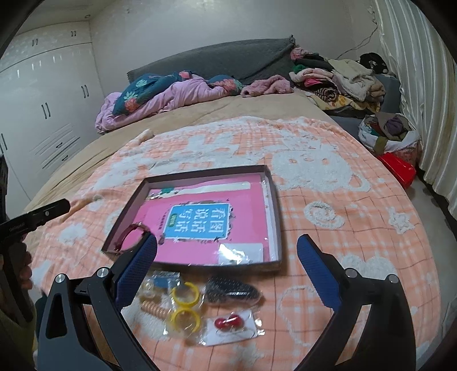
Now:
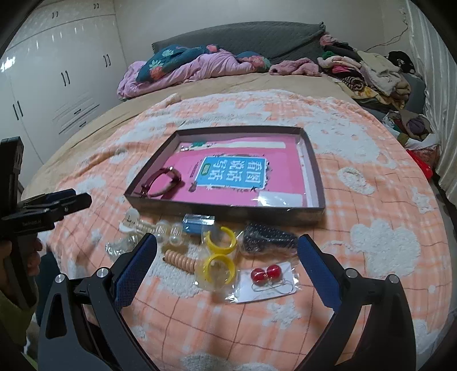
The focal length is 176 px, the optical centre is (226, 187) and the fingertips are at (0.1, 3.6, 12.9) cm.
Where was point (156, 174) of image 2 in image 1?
[127, 231]
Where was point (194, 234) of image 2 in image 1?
[164, 288]
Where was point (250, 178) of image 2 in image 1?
[214, 227]
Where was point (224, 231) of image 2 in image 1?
[188, 286]
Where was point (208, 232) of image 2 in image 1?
[173, 289]
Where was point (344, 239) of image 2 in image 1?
[308, 282]
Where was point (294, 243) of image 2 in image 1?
[252, 295]
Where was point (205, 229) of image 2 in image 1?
[171, 285]
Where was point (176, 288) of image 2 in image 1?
[155, 334]
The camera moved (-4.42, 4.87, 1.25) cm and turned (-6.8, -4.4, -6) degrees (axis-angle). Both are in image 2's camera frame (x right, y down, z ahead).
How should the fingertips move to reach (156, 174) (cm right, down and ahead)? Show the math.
Match in image 1: (127, 231)
Lens distortion: too large to triangulate
Depth ~ 26.9 cm
Right of the camera ~ -11.3 cm
Down from the camera ~ -2.1 cm
Offset = (right, down, depth) - fingertips = (-11.3, -2.1, 26.9) - (0.1, 3.6, 12.9) = (-11.4, -5.7, 14.0) cm
Between the fingers? no
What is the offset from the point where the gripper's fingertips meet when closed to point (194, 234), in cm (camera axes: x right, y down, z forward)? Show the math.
Match in image 1: (164, 288)
Lens distortion: too large to triangulate
Depth ~ 21.9 cm
Right of the camera ~ -4.1 cm
Down from the camera ~ 6.0 cm
Offset = (right, down, depth) - fingertips = (-4.1, 6.0, 21.9) - (0.1, 3.6, 12.9) = (-4.2, 2.4, 9.0) cm
Between the fingers? no
